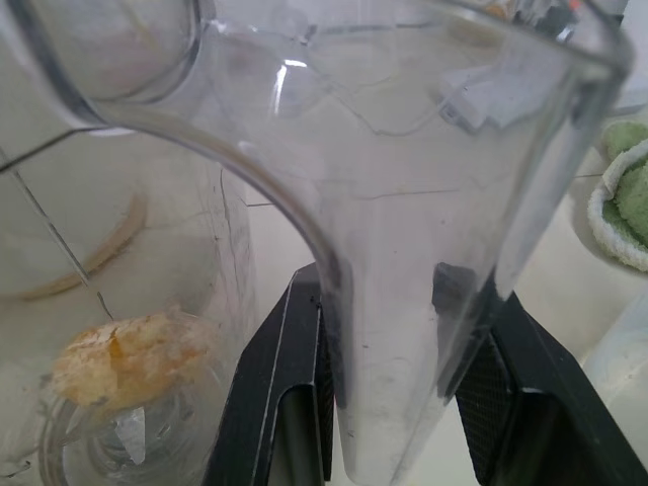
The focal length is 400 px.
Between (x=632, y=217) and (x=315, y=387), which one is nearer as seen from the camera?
(x=315, y=387)

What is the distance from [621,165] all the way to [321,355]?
28.9 centimetres

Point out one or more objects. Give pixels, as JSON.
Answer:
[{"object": "clear jar handle", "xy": [406, 304]}]

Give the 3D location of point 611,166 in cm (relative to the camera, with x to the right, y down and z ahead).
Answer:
(19.6, -5.1, 26.7)

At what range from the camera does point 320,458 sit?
0.217ft

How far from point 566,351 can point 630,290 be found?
8.50 inches

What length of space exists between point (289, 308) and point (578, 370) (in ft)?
0.160

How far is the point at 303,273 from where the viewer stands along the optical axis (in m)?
0.079

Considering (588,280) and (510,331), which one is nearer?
(510,331)

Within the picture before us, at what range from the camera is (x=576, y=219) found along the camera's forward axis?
0.266 metres

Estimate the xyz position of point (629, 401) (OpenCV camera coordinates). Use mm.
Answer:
(143, 74, 184)

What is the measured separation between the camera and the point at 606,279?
23.5 centimetres

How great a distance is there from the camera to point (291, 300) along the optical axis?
7.2 cm

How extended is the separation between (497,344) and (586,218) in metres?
0.252

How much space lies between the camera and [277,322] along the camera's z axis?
0.224ft

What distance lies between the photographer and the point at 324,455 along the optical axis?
6.8 centimetres

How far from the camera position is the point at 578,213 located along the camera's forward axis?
269 millimetres
